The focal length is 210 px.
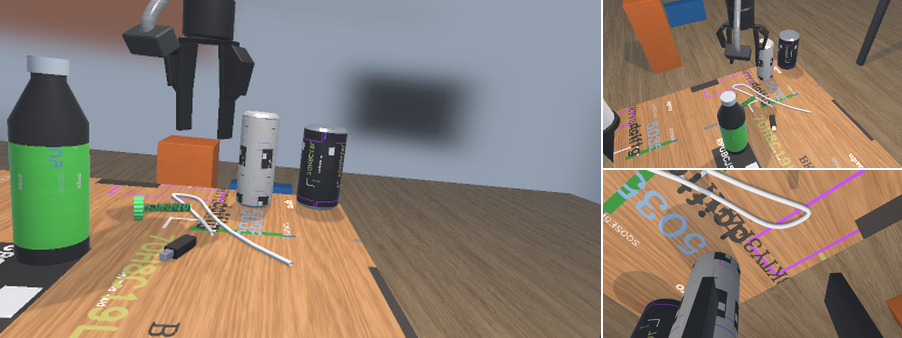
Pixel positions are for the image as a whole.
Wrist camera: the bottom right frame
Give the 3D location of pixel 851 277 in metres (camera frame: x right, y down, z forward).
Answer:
(0.656, 0.156, 1.418)

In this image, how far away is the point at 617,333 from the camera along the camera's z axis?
169.2 centimetres

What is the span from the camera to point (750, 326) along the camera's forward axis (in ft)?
5.52

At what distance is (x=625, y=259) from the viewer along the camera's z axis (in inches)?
9.25

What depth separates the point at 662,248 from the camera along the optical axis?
229 millimetres

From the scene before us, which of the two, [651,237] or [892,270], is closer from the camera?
[651,237]

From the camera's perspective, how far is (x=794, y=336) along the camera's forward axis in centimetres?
177.0

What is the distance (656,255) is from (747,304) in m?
1.36

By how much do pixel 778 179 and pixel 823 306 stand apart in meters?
1.54

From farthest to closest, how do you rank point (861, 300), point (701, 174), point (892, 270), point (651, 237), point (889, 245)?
point (861, 300)
point (892, 270)
point (889, 245)
point (651, 237)
point (701, 174)

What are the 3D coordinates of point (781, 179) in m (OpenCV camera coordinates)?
(0.026, -0.066, 0.191)

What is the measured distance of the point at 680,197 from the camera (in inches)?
7.78

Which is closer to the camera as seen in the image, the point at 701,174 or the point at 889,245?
the point at 701,174

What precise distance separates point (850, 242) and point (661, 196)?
19.6 cm

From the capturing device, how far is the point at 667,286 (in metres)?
0.26

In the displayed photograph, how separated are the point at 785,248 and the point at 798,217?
3.7cm

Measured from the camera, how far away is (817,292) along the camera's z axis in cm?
149.2
